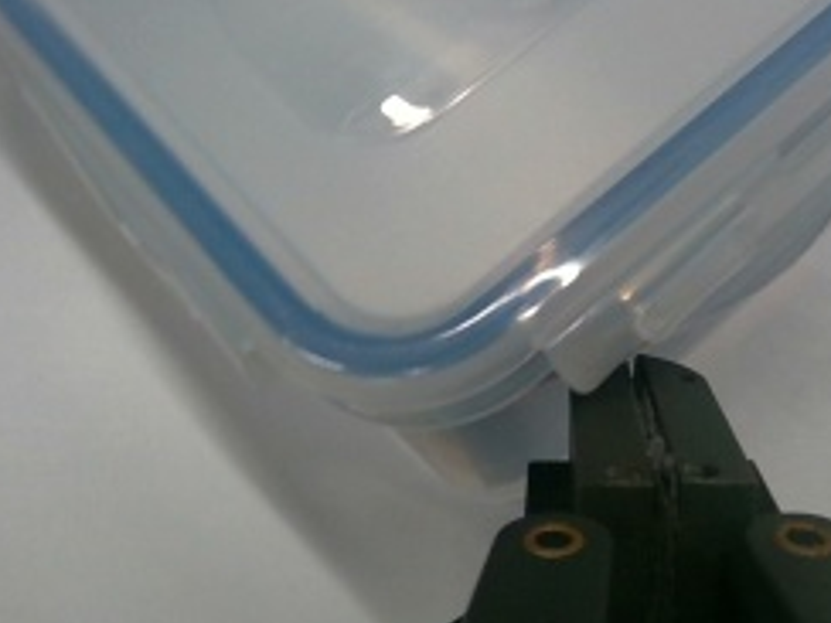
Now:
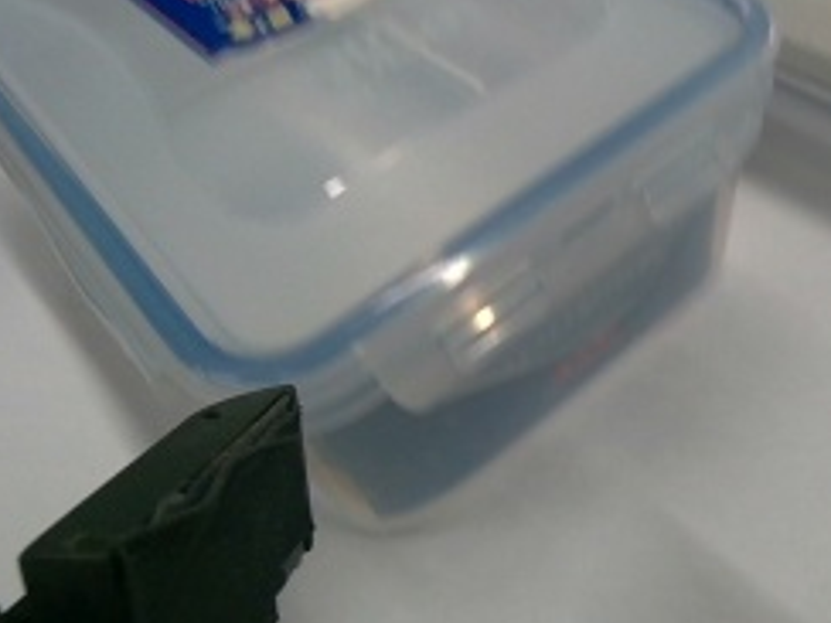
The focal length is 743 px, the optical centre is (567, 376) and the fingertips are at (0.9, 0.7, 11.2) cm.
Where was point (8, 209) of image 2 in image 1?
out of view
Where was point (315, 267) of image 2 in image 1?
[434, 205]
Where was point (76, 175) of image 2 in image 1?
[102, 77]
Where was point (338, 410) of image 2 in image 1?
[488, 397]
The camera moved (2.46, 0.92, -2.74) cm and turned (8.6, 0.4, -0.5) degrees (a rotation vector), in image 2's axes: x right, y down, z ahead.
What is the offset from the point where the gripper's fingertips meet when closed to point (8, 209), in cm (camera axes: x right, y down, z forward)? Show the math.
In image 1: out of view, so can't triangulate
Depth by eye ≈ 22.8 cm
Right of the camera ≈ -17.4 cm
Down from the camera ≈ -5.2 cm
From the fingertips = (right, down, depth) − fingertips = (-17.4, -5.2, 22.8) − (0.9, 0.7, 11.2) = (-18.3, -5.9, 11.6) cm
Is that point where the fingertips would close? no
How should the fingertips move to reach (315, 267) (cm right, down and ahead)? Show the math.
In image 1: (434, 205)
Lens distortion: small
With the camera's turn undone = (434, 205) rotated by (-8.6, -0.4, 0.5) degrees = (433, 318)
Parallax in x = 433 − 315 = 118 px
Pixels from centre = 433 − 567 = -134 px
Depth = (focal length × move right − pixels from centre × move ahead) / parallax = (743 × 2.46 − (-134) × (-2.74)) / 118 = (1827.78 − 367.16) / 118 = 1460.62 / 118 = 12.4 cm
Right of the camera = (x − centre x) × depth / focal length = (315 − 567) × 12.4 / 743 = -4.2 cm
Down from the camera = (y − centre y) × depth / focal length = (267 − 376) × 12.4 / 743 = -1.8 cm
From the fingertips = (right, down, depth) − fingertips = (-4.2, -1.8, 12.4) − (0.9, 0.7, 11.2) = (-5.1, -2.5, 1.2) cm
Is that point where the fingertips would close? no
